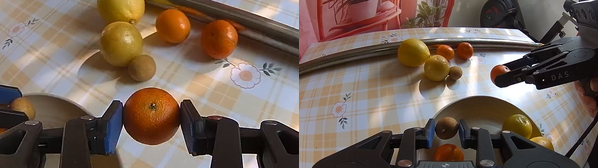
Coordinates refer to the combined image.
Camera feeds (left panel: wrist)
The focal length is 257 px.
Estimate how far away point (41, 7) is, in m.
0.376
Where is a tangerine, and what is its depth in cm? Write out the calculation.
Position in the image: (151, 115)
Edge pixels: (151, 87), (151, 145)
Apparent size = 145 − 87 = 58 px
Physical size ≈ 3.1 cm
Distance from the camera = focal length × physical size ÷ apparent size = 257 × 3.1 ÷ 58 = 13.7 cm
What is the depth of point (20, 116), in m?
0.193
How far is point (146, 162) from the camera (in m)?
0.202
